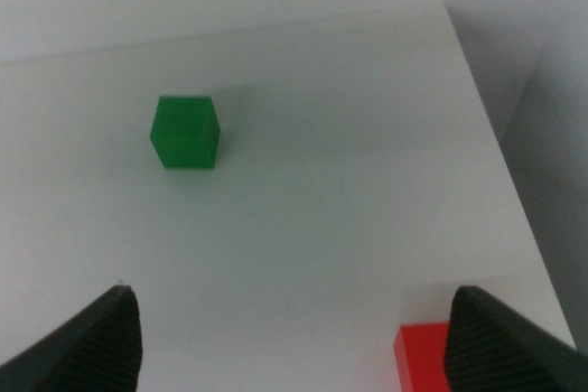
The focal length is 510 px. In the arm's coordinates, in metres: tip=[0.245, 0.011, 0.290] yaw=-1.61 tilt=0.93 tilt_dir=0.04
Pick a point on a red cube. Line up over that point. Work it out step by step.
Red cube: at (426, 355)
Where the gripper would land: below the image
Offset right in the image ≈ 0.073 m
Offset up in the image ≈ 0.054 m
Image right, in the arm's axes = (cos(yaw), sin(yaw)) = (cos(-1.61), sin(-1.61)) = (-0.039, -0.999)
Image up, in the arm's axes = (-sin(yaw), cos(yaw)) = (0.999, -0.039)
Move = offset right · image right + offset up · image up = 0.073 · (-0.039, -0.999) + 0.054 · (0.999, -0.039) = (0.051, -0.075) m
Goal = tip + move = (0.245, 0.011) + (0.051, -0.075) = (0.296, -0.064) m
Length of the move = √(0.051² + (-0.075)²) = 0.091 m
Lined up to begin with (within 0.02 m)? 0.091 ≥ 0.02, so no
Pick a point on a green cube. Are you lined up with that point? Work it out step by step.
Green cube: at (185, 131)
Where the gripper would land: below the image
Offset right in the image ≈ -0.108 m
Offset up in the image ≈ 0.260 m
Image right, in the arm's axes = (cos(yaw), sin(yaw)) = (cos(-1.61), sin(-1.61)) = (-0.039, -0.999)
Image up, in the arm's axes = (-sin(yaw), cos(yaw)) = (0.999, -0.039)
Move = offset right · image right + offset up · image up = -0.108 · (-0.039, -0.999) + 0.260 · (0.999, -0.039) = (0.264, 0.098) m
Goal = tip + move = (0.245, 0.011) + (0.264, 0.098) = (0.509, 0.109) m
Length of the move = √(0.264² + 0.098²) = 0.282 m
Lined up (within 0.02 m)? 0.282 ≥ 0.02, so no
